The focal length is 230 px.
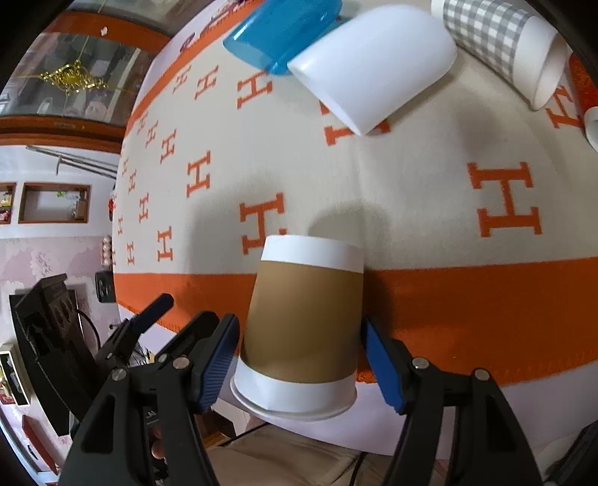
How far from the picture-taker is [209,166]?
21.0 cm

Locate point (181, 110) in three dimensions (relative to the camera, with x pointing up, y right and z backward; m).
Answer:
(0.217, -0.174, -0.252)

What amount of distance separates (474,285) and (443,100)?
0.116m

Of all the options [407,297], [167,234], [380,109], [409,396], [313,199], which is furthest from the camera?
[167,234]

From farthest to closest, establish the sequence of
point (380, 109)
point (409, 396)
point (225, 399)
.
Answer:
point (225, 399), point (380, 109), point (409, 396)

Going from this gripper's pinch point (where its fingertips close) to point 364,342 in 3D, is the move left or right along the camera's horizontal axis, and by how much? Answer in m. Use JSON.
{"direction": "right", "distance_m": 0.033}

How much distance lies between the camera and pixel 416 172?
0.114 meters

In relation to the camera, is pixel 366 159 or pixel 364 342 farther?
pixel 366 159

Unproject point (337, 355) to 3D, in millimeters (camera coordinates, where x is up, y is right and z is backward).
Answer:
(-44, 17, -95)

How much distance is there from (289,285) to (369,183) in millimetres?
81

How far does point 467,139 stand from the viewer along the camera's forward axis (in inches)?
3.72

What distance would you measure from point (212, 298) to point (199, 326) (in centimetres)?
7.8

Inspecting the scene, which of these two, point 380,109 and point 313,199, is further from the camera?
point 313,199

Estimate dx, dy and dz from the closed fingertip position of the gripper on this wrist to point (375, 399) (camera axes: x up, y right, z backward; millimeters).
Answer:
(-62, 52, -1)

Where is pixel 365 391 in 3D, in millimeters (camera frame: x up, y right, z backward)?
(-93, 46, -135)

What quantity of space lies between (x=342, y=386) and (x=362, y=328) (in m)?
0.034

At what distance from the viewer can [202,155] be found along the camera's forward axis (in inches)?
8.54

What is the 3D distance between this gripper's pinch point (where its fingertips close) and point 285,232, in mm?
65

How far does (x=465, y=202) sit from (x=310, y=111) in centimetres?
12.6

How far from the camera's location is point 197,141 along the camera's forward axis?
0.735 ft

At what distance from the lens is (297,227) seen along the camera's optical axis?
15.8cm

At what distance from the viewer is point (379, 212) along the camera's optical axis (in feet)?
0.420

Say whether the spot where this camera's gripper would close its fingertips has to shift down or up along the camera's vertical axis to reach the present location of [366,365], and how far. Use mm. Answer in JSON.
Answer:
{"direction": "down", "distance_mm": 34}

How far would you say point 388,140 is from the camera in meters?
0.121

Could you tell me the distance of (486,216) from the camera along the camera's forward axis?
0.094 m

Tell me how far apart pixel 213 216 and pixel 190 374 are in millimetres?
164

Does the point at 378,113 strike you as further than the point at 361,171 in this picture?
No
